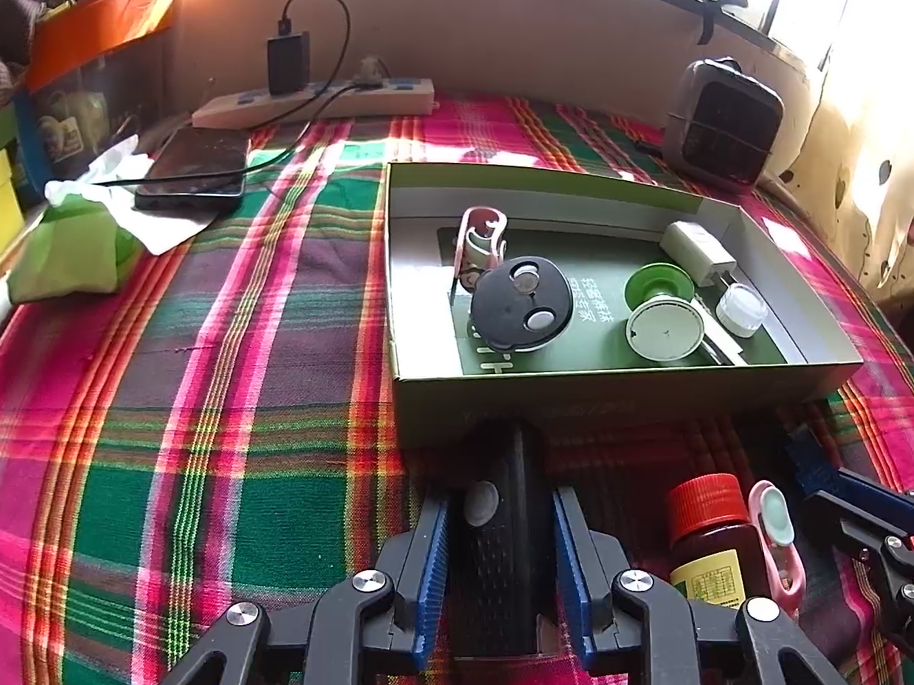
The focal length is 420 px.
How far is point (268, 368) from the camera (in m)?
0.148
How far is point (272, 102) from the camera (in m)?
0.298
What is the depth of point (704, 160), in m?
0.347
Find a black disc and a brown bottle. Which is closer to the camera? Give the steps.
Black disc: pixel (523, 303), depth ≈ 16.2 cm
Brown bottle: pixel (717, 555), depth ≈ 10.3 cm
Depths: 10.3 < 16.2
Closer: brown bottle
